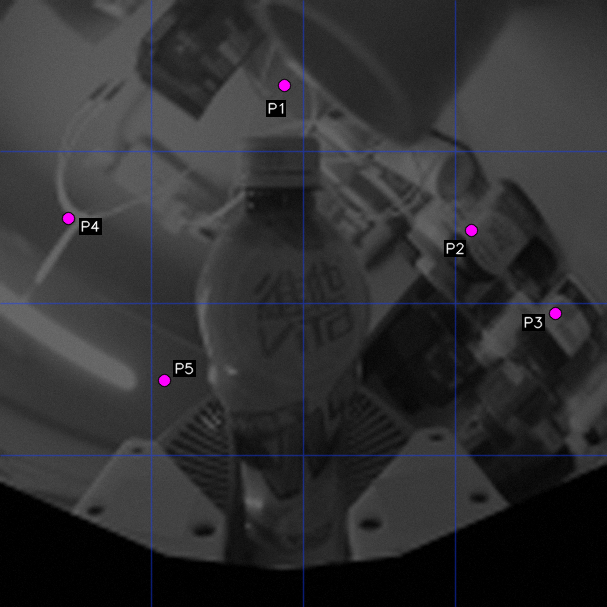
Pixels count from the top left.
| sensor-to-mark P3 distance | 282 mm. |
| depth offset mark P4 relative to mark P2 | 234 mm. |
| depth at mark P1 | 384 mm. |
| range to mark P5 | 484 mm. |
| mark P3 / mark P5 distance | 486 mm. |
